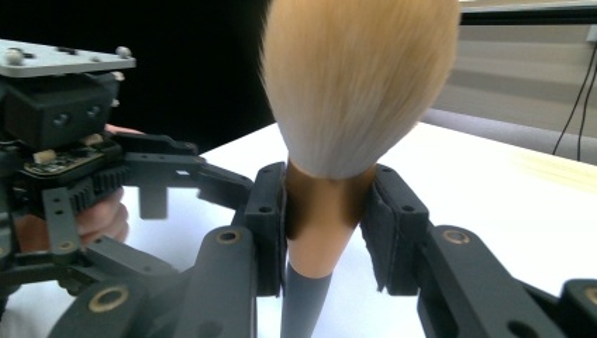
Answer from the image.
The distance from the camera to the point at (444, 152) is 408 mm.
The distance from the camera to the point at (225, 217) is 349 mm.
The distance from the camera to the point at (16, 169) is 150 mm.
The distance from the camera to the point at (171, 168) is 189 mm.
